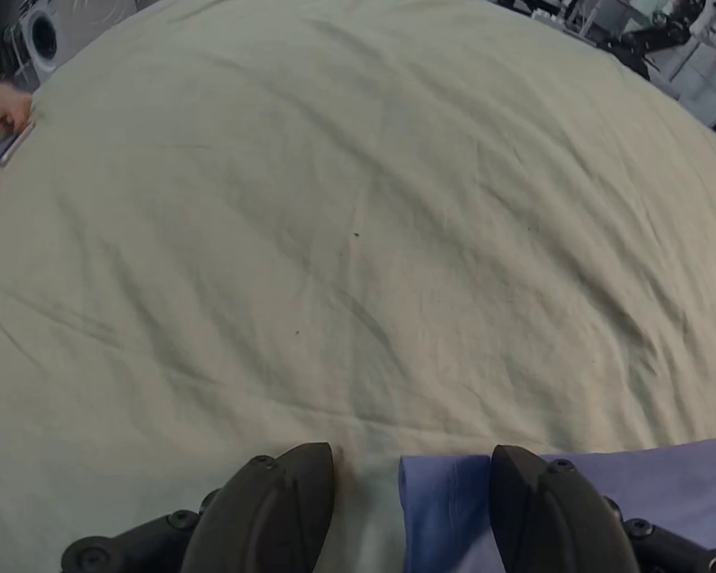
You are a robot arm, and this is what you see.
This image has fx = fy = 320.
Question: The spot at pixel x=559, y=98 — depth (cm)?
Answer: Roughly 23.4 cm

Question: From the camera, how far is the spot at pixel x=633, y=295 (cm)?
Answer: Roughly 13.2 cm

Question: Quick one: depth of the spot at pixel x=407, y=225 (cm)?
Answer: Roughly 14.3 cm

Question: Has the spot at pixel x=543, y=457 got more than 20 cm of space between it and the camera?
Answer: Nope

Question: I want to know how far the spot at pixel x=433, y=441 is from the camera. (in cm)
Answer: Roughly 10.1 cm

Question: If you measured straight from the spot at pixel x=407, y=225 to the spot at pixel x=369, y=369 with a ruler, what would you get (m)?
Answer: Roughly 0.068 m

